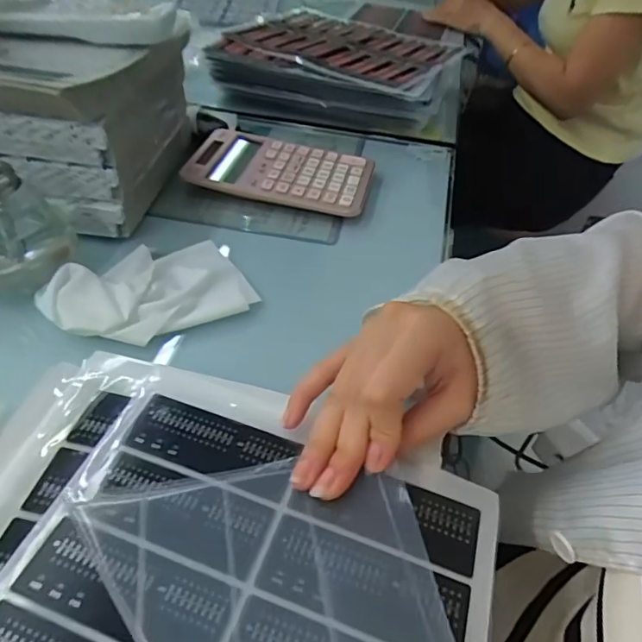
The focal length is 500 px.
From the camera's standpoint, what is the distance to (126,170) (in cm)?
41.5

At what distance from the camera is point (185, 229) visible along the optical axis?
462 millimetres

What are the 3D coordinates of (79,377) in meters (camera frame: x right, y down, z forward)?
(-0.145, 0.034, 0.301)

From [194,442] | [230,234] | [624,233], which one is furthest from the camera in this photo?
[230,234]

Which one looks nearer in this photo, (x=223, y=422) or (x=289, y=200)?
(x=223, y=422)

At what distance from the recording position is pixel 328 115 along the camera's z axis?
594 millimetres

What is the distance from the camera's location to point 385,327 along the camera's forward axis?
0.839 feet

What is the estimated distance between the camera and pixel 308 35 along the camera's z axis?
2.212 feet

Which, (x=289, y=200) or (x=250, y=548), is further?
(x=289, y=200)

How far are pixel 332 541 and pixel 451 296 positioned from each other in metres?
0.139

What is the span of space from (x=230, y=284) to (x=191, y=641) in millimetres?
244

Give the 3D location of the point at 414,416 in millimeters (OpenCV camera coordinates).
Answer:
(48, 49, 260)

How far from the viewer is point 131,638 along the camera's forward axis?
207 millimetres

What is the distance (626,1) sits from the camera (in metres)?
0.821

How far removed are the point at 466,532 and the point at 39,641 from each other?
0.194 m

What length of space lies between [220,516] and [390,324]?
127 mm

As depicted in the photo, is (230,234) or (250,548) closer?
(250,548)

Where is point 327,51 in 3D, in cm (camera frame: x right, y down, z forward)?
(0.8, -33.1, 61.6)

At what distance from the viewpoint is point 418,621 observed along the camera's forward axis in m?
0.218

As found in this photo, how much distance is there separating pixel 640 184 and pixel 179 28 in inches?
44.95

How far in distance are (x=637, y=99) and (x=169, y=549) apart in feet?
3.266

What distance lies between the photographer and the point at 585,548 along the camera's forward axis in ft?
0.836

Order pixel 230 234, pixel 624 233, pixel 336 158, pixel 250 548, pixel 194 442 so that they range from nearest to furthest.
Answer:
pixel 250 548
pixel 194 442
pixel 624 233
pixel 230 234
pixel 336 158
